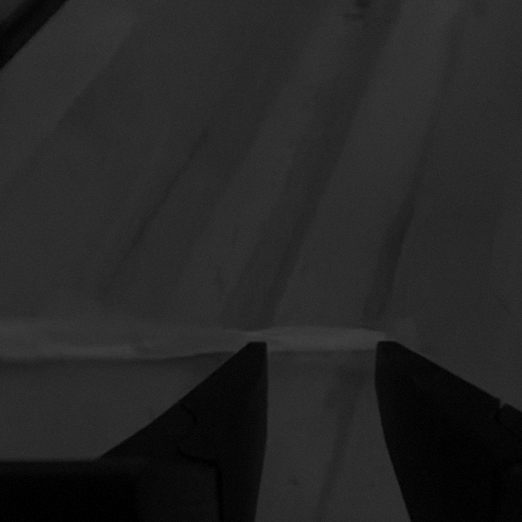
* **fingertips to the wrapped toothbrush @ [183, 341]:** 11 cm
